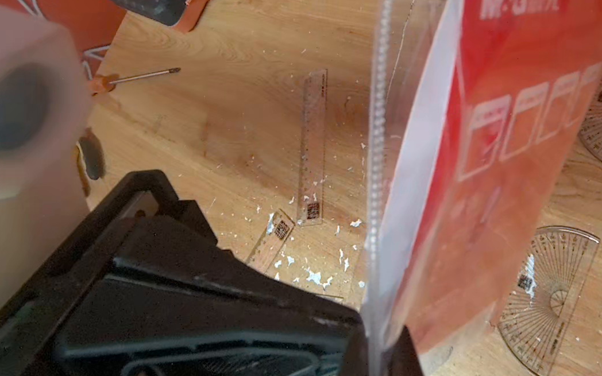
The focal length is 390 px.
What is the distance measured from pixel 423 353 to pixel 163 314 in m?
0.07

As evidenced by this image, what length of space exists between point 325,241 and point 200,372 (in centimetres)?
24.6

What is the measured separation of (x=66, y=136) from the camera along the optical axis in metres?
0.11

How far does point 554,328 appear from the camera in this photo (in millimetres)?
259

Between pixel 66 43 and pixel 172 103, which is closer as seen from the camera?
pixel 66 43

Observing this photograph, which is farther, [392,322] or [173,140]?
[173,140]

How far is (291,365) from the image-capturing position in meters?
0.14

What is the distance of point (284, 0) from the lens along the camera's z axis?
491 millimetres

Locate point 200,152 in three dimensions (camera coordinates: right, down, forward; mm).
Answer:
(-122, -46, 524)

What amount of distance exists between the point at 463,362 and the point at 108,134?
1.926 ft

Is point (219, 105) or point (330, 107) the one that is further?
point (219, 105)

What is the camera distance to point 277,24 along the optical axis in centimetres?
49.0

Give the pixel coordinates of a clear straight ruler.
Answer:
[313,144]

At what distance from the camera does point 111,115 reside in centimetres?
66.8

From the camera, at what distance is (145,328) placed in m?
0.12

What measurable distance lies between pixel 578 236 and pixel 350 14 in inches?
12.33

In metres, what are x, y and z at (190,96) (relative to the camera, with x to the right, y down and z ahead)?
(-0.146, -0.121, 0.562)

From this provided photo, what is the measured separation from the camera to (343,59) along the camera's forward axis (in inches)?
16.42
